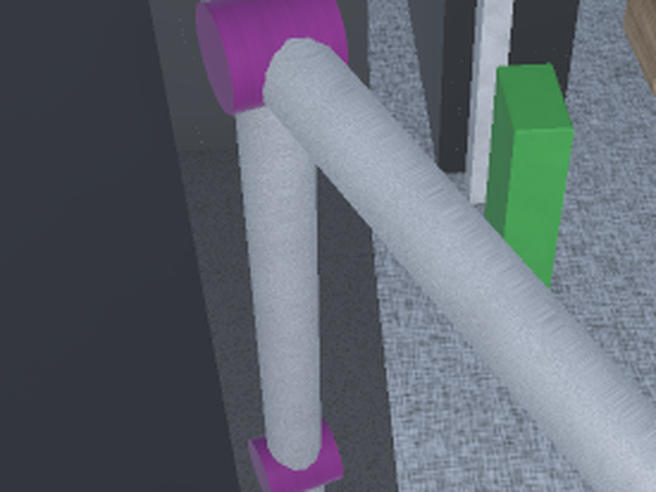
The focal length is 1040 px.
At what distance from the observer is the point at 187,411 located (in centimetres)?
69.4

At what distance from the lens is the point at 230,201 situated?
4.095ft

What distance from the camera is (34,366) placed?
60.6 centimetres

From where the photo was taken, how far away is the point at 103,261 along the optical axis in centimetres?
58.6

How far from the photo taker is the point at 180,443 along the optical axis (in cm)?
70.9
